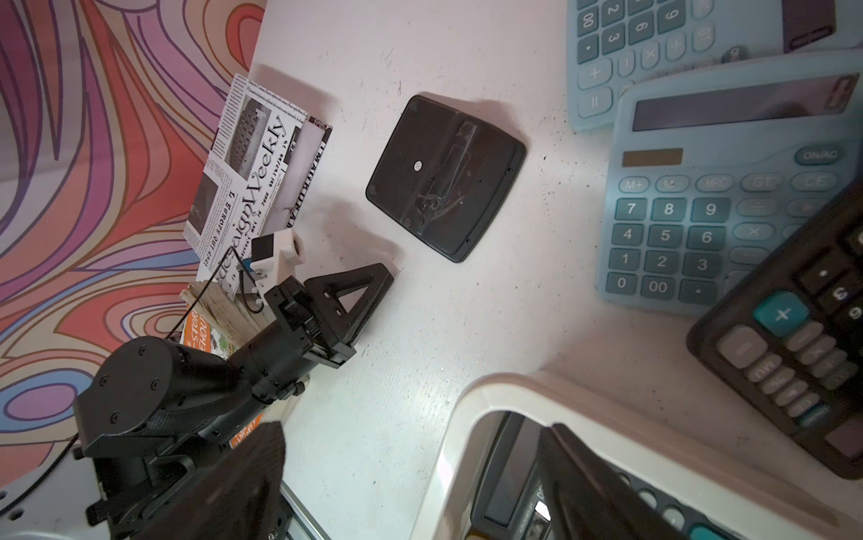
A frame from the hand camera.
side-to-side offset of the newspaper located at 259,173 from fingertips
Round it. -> left 21 cm
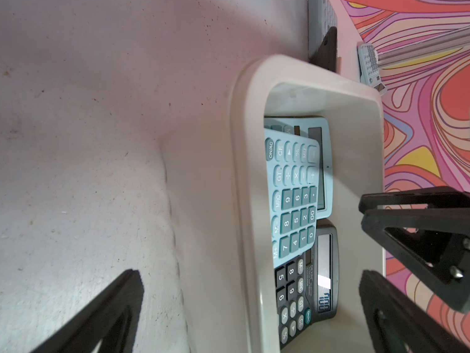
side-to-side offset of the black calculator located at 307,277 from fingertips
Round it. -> right 6 cm
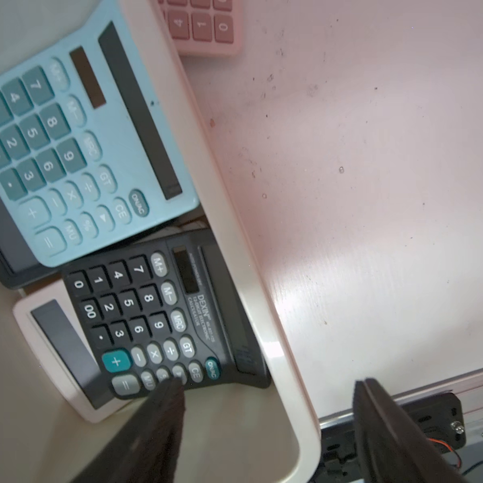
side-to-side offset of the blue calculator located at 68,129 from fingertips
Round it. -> left 14 cm
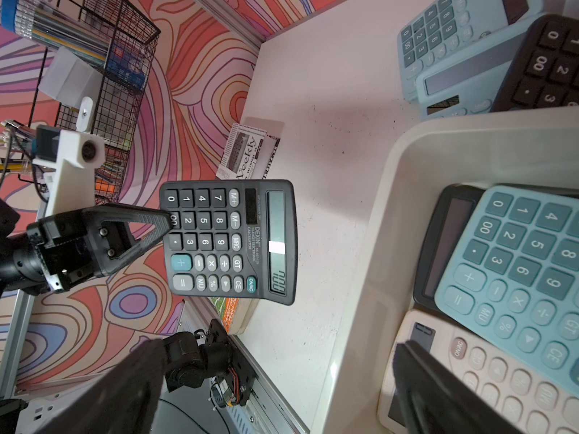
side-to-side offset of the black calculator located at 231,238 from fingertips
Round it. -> left 6 cm
